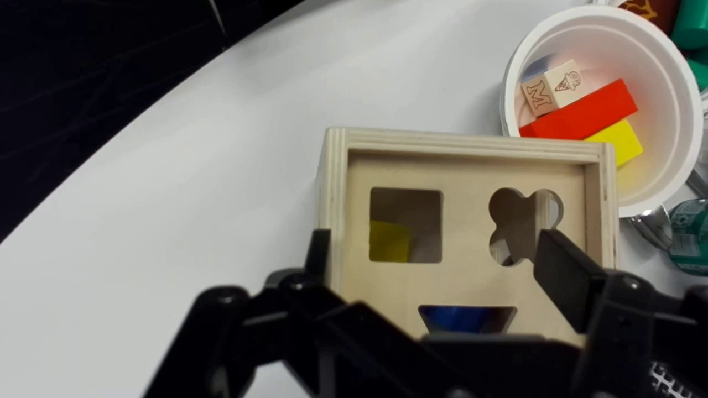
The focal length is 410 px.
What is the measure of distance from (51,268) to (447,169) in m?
0.282

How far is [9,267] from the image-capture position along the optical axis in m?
0.282

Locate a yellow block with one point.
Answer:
(622, 145)

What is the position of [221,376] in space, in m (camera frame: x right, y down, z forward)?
(-0.028, 0.037, 0.084)

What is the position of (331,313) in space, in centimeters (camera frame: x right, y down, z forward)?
(-0.6, 2.7, 9.6)

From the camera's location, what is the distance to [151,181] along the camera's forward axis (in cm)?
29.9

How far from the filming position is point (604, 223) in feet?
0.607

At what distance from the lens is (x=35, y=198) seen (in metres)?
0.962

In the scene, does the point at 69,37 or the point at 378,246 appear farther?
the point at 69,37

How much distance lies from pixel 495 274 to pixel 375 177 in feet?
0.236

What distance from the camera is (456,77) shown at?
1.098 ft

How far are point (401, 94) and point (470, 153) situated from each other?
0.163 m

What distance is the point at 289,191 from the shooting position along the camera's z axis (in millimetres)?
310

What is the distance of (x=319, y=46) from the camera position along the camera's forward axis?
323 mm

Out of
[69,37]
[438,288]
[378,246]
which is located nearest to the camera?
[438,288]

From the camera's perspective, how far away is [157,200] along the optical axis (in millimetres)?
298

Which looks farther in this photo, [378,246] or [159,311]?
[159,311]

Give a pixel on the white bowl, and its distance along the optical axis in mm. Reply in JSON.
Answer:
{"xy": [677, 111], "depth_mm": 297}

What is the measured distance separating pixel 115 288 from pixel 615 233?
31.2cm

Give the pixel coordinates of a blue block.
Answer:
(459, 319)
